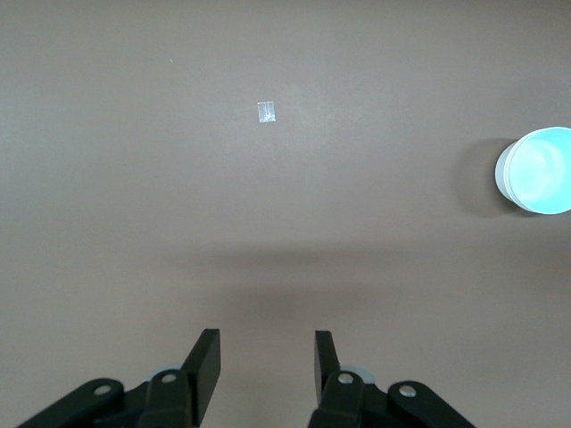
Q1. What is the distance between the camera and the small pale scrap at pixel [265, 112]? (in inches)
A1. 20.6 in.

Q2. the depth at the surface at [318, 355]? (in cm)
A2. 13.6 cm.

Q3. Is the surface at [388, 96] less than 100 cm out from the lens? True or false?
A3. True.

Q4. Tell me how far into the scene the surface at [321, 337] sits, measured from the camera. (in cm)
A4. 15.9 cm.

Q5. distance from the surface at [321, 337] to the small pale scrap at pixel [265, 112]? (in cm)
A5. 42.7 cm.

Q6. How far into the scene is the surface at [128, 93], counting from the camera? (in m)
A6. 0.527 m.

